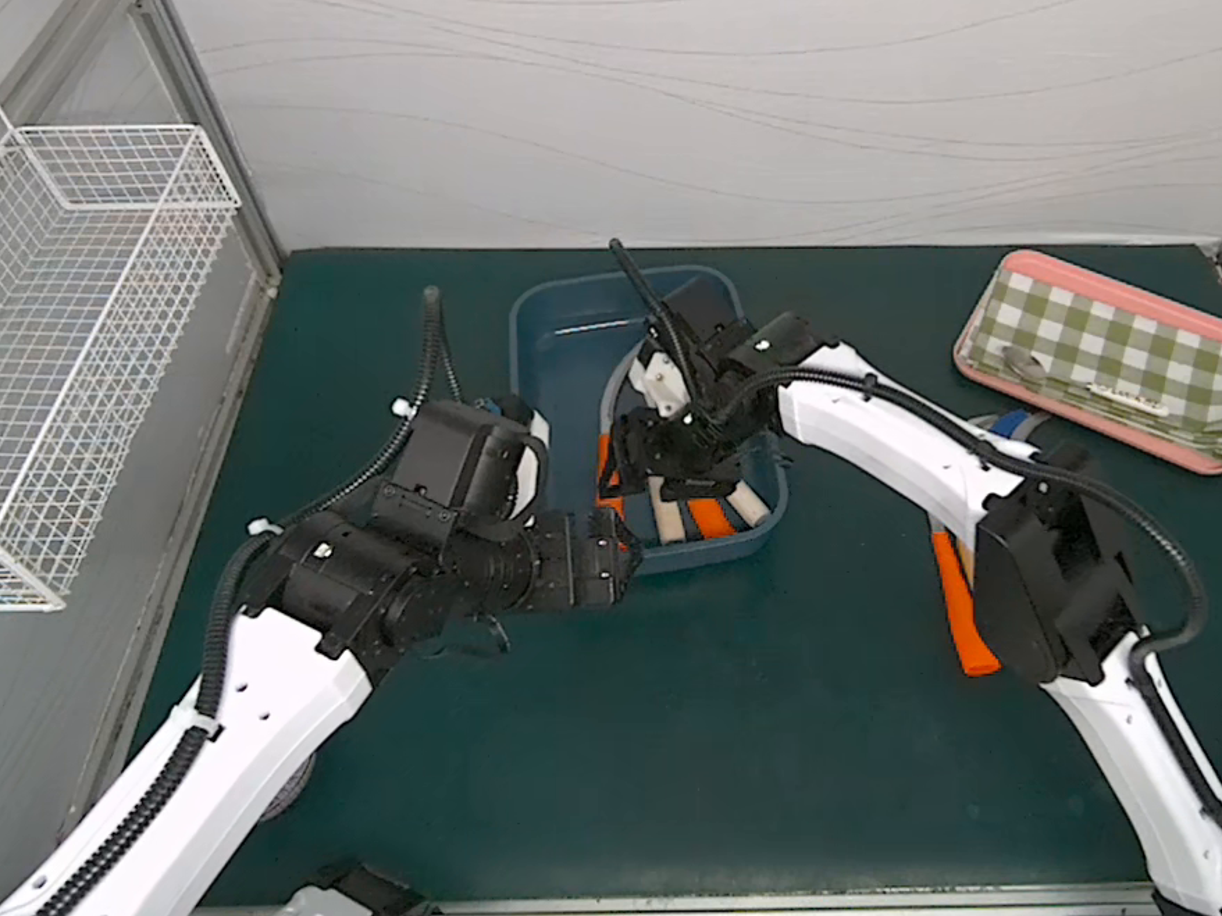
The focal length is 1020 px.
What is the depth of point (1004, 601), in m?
0.60
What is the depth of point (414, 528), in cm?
56.2
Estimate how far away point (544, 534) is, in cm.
67.1
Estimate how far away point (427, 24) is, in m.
1.03
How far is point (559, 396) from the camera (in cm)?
109.1
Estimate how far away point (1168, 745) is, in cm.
63.7
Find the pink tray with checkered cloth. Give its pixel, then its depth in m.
(1122, 359), 1.132 m
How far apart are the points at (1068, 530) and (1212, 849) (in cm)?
22.1
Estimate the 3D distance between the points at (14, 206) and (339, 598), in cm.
49.6
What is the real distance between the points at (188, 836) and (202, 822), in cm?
0.7
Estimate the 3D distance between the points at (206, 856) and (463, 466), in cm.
21.3
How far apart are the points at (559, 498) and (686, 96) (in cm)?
45.3
